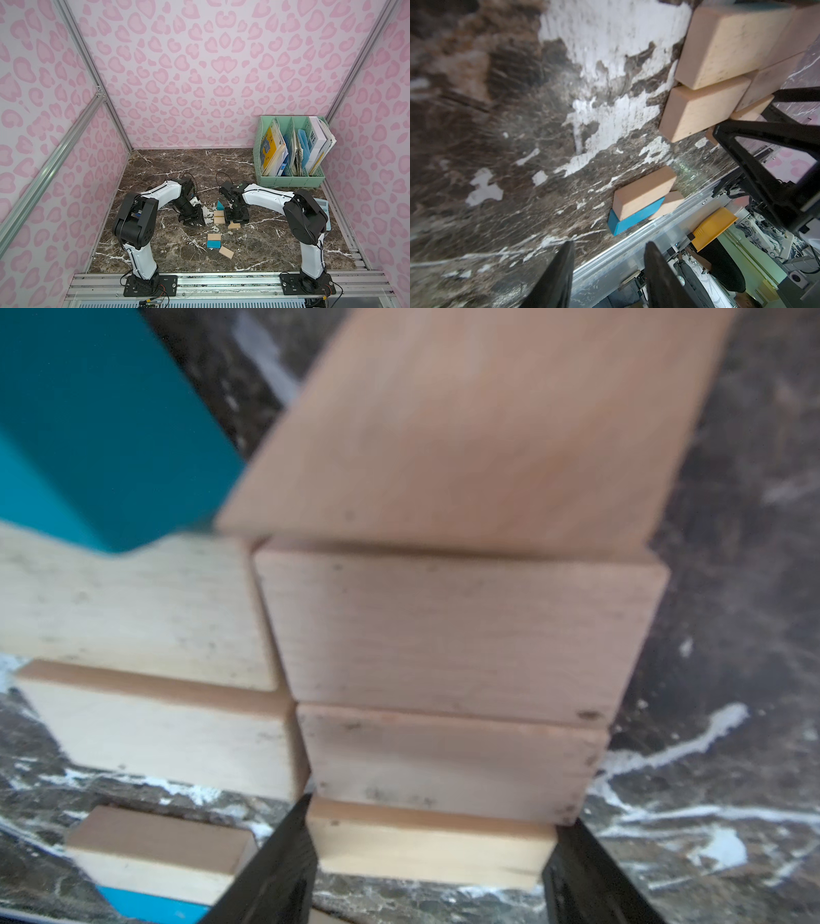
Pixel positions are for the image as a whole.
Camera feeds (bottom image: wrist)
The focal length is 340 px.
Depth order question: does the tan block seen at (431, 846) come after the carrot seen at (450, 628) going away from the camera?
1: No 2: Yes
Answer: 2: Yes
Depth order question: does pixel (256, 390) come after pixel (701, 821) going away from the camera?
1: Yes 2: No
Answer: 2: No
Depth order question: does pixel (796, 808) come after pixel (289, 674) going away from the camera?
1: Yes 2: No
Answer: 1: Yes
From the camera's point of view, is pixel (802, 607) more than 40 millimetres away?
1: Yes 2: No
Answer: 1: Yes
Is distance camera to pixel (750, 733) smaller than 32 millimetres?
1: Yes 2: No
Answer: 2: No
